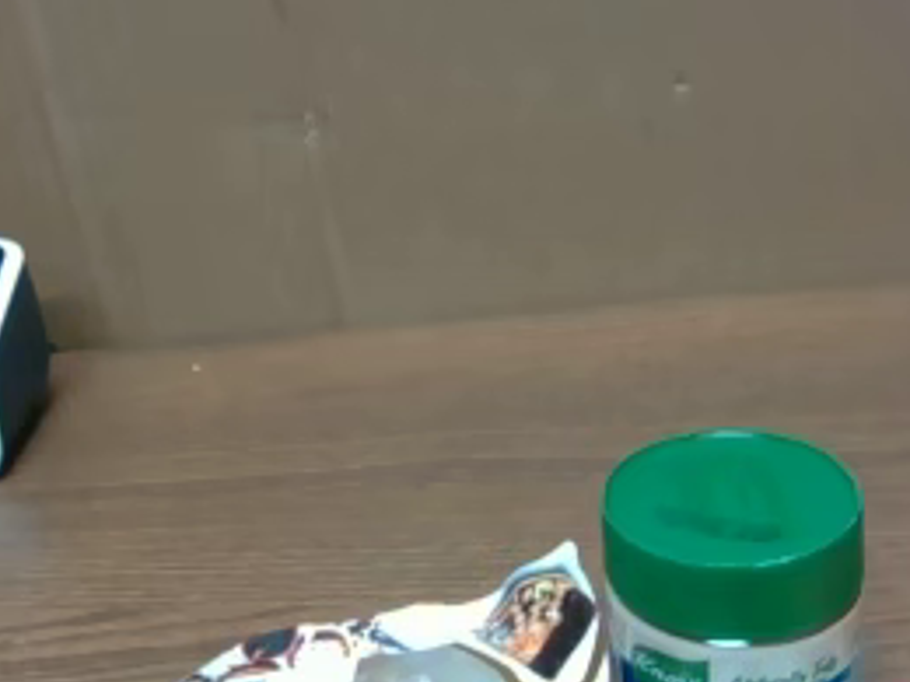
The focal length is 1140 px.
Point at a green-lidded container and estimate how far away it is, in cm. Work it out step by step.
Position in the image: (729, 505)
Edges: (614, 619), (855, 619)
Size in pixels = 855 - 614 = 241 px
Actual size ≈ 5.9 cm
Depth = focal length × actual size / size in pixels = 1140 × 5.9 / 241 = 27.9 cm
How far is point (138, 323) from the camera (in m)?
0.690
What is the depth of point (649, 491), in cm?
30.3
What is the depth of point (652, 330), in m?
0.579
